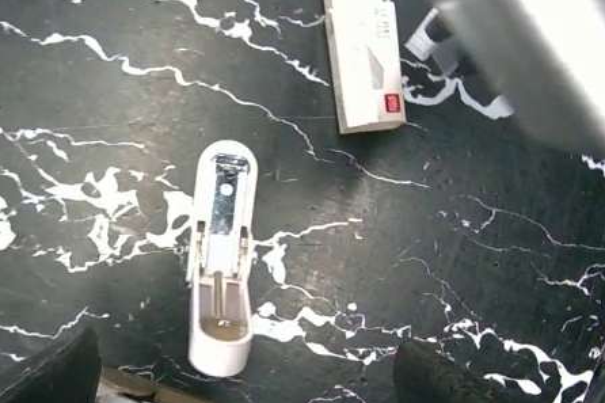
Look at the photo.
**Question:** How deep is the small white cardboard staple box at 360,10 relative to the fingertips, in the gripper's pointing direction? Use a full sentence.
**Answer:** Projected onto the approach axis, the distance from the fingertips to the small white cardboard staple box at 360,10 comes to 16.2 cm.

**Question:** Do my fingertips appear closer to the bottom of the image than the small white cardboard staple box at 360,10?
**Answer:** Yes.

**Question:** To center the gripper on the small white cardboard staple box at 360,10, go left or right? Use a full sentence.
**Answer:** Relative to the end effector, the small white cardboard staple box at 360,10 falls on the right.

